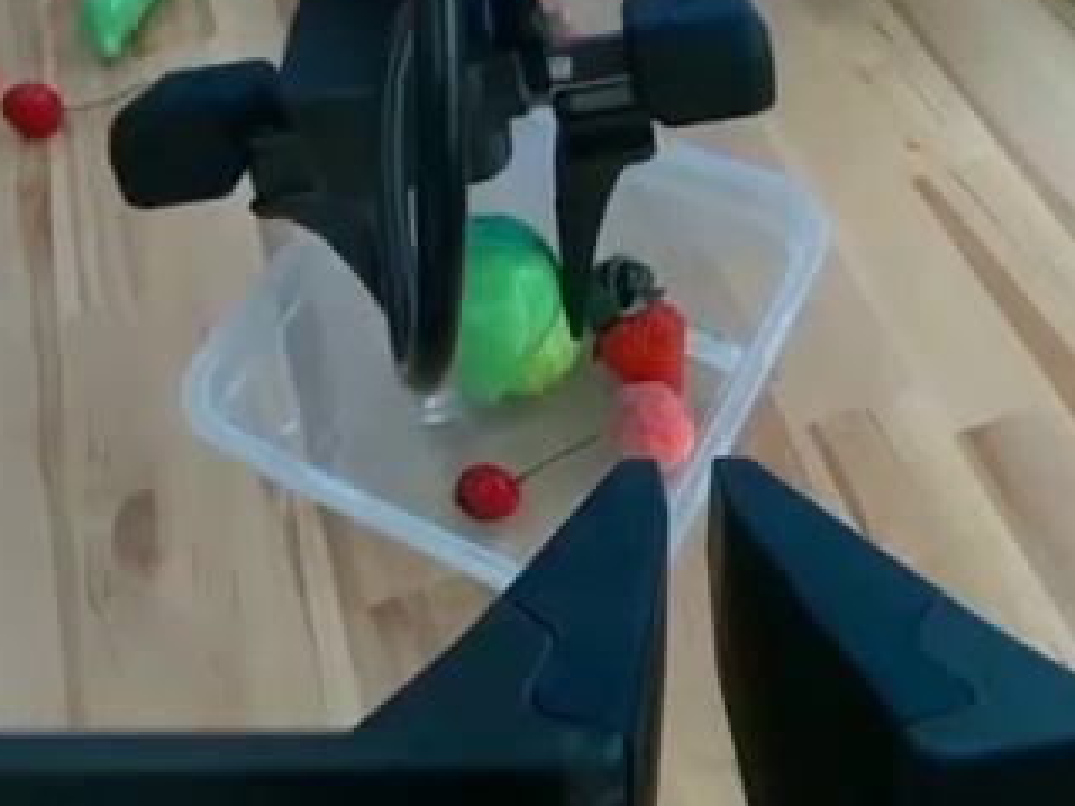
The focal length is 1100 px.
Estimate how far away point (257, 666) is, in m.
0.367
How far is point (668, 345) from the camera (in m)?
0.398
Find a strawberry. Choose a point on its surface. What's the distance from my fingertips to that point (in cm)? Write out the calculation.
Where the fingertips would meet: pixel (686, 504), depth ≈ 10.9 cm
Strawberry: pixel (641, 349), depth ≈ 39.7 cm
Forward = object depth - fingertip depth = 39.7 - 10.9 = 28.8 cm
Right of the fingertips ≈ 1.2 cm
Down from the fingertips ≈ -0.7 cm
Distance = √(forward² + right² + down²) = √(28.8² + 1.2² + (-0.7)²) = 28.8 cm
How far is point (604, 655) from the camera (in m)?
0.066
